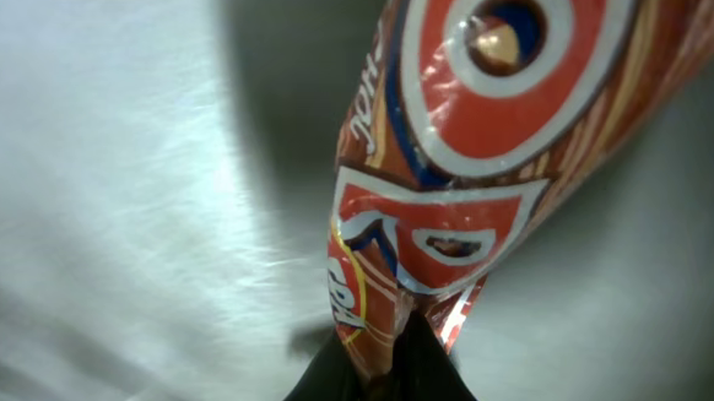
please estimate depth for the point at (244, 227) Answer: Roughly 10.0 centimetres.
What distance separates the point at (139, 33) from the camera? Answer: Roughly 8.0 centimetres.
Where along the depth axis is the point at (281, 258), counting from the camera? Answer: Roughly 10.5 centimetres.
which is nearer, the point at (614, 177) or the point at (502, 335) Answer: The point at (614, 177).
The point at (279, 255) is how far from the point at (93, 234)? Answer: Roughly 4.7 centimetres.
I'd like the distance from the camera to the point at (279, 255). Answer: Roughly 10.5 centimetres.
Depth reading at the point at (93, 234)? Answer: Roughly 10.3 centimetres.
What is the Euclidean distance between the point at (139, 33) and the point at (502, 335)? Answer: Roughly 12.0 centimetres.
